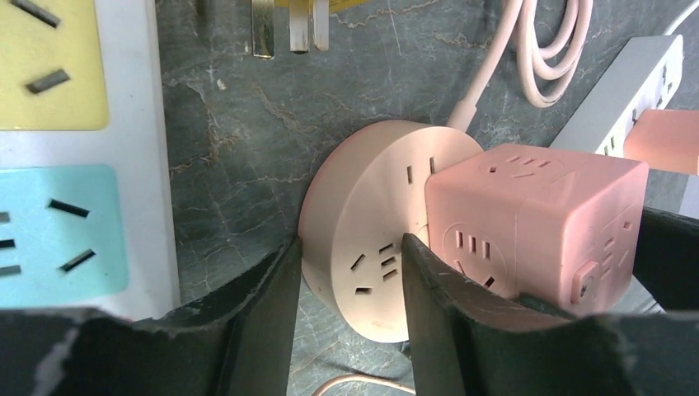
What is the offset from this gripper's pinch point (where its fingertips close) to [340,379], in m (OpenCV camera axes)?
(-0.006, 0.077, 0.040)

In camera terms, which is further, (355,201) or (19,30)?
(355,201)

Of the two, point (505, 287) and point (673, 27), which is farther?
point (673, 27)

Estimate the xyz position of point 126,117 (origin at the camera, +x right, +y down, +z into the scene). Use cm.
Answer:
(-5.5, -1.9, 8.4)

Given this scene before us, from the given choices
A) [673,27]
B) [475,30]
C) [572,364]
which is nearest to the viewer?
[572,364]

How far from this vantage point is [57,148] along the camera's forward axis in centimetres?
7.8

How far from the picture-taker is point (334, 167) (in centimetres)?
14.5

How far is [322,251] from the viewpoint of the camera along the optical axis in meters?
0.136

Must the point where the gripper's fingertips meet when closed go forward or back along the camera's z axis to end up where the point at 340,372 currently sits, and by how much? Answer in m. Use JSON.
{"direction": "forward", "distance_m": 0.040}

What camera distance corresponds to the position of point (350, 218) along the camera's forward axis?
0.132m

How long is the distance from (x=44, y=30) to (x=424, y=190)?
12.3 centimetres

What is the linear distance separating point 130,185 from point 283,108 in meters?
0.064

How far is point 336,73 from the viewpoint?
0.478 ft

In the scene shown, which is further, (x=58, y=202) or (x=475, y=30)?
(x=475, y=30)

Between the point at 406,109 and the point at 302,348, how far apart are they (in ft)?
0.411

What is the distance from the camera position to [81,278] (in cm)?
8.7

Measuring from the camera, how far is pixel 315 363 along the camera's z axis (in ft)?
0.582

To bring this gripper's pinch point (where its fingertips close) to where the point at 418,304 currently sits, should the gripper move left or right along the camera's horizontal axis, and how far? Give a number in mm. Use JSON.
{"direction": "right", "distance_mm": 21}

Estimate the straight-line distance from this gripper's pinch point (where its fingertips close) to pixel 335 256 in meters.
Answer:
0.019

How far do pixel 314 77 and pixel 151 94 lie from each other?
6.8cm

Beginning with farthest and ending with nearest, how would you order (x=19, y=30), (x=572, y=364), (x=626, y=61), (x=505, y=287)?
1. (x=626, y=61)
2. (x=505, y=287)
3. (x=19, y=30)
4. (x=572, y=364)

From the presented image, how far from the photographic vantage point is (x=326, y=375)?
7.24 inches

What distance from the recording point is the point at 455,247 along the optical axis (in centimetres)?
14.3

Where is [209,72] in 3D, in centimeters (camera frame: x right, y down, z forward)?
(-4.9, -4.3, 11.9)

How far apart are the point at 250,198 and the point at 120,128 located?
0.191ft

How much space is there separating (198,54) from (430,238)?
112 millimetres

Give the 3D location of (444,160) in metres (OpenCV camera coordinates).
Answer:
(0.038, -0.016, 0.151)
